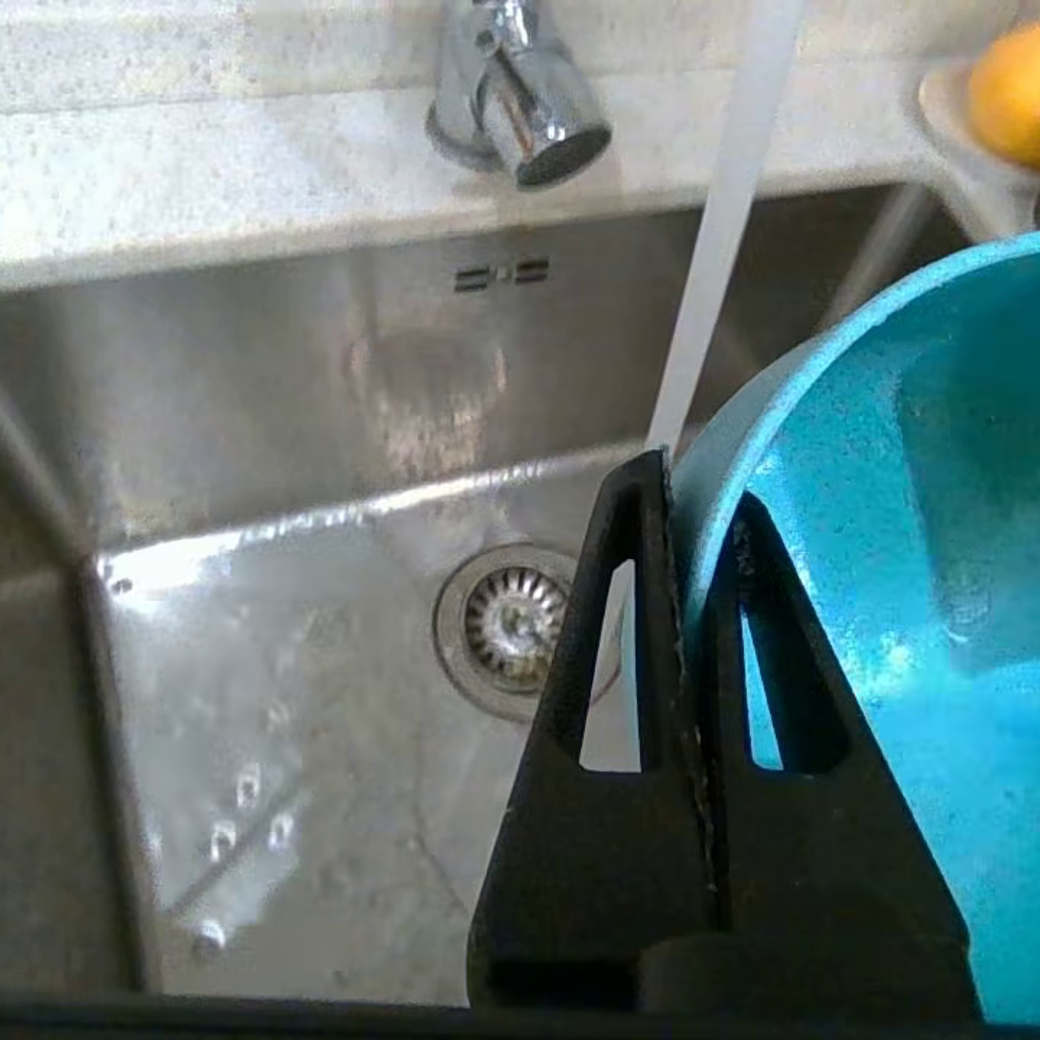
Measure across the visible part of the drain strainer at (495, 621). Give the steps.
Real span ~ 10.6 cm
Opposite edges: (472, 700), (520, 541)
Apparent span = sqrt((520 - 472)**2 + (700 - 541)**2) = 166 px
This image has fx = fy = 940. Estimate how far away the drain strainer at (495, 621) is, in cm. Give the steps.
Distance = focal length * real span / apparent span = 940 * 10.6 / 166 = 60.0 cm
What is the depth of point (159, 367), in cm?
42.0
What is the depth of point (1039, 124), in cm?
45.8
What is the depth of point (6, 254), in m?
0.37
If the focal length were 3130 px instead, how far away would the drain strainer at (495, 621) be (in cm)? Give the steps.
Distance = focal length * real span / apparent span = 3130 * 10.6 / 166 = 199.9 cm
